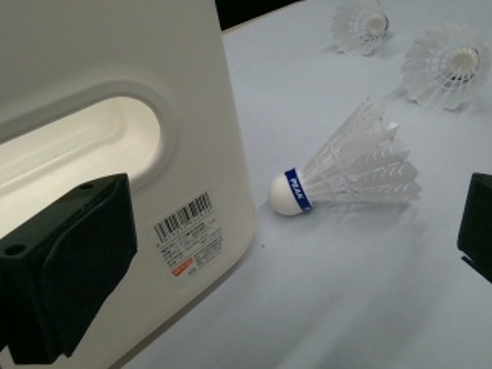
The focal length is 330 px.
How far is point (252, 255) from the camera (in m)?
0.182
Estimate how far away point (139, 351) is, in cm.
14.9
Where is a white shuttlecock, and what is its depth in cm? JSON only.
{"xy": [446, 65], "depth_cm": 27.2}
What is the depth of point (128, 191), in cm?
8.7
